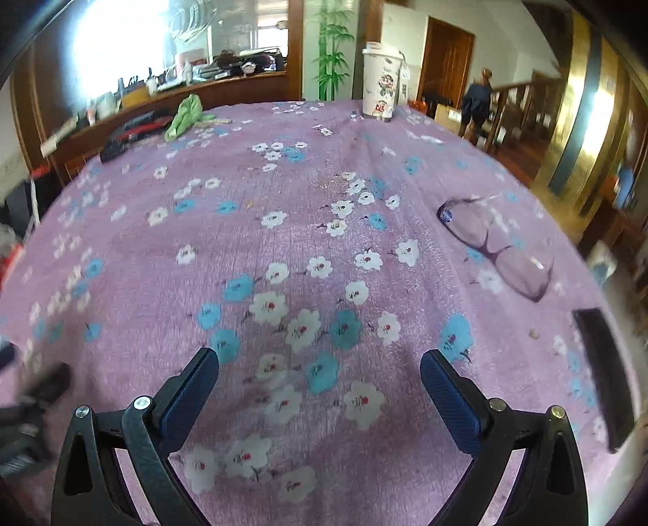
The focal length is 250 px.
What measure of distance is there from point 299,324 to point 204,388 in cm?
7.1

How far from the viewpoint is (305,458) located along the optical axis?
0.325 ft

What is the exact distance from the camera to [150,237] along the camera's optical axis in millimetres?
195

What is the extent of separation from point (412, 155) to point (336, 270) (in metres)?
0.251

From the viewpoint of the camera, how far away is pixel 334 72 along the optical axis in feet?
2.263

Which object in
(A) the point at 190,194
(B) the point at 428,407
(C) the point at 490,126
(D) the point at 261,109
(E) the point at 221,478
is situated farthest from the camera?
(C) the point at 490,126

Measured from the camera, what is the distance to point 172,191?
24.7 cm

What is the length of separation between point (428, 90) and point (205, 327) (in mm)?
4413

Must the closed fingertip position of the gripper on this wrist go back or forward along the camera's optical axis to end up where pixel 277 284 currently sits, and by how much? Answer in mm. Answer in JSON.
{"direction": "forward", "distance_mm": 36}

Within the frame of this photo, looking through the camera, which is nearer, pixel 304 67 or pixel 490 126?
pixel 304 67

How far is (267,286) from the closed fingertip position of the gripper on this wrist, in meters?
0.060

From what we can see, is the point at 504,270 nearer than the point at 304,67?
Yes

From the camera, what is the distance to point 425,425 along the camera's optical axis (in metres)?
0.108

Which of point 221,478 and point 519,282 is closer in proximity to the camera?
point 221,478

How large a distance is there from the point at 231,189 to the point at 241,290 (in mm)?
142

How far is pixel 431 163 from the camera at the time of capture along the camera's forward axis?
295mm

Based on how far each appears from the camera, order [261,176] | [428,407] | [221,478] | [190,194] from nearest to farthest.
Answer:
[221,478], [428,407], [190,194], [261,176]

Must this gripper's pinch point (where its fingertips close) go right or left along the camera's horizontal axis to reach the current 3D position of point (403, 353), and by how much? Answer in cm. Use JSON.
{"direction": "right", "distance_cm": 4.8}

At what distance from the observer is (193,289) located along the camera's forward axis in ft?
0.526

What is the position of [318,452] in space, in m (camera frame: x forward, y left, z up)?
(0.102, 0.001, -0.085)

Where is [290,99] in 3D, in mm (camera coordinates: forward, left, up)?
(658, 97, 593)

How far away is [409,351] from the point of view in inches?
5.35

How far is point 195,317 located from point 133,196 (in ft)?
0.767

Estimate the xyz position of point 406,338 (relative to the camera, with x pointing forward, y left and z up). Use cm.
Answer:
(14.1, -5.2, -3.6)

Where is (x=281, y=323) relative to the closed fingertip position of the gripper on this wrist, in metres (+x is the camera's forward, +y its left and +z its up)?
(0.018, 0.024, 0.010)

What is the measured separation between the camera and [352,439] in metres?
0.106

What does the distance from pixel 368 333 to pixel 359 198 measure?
0.466 feet
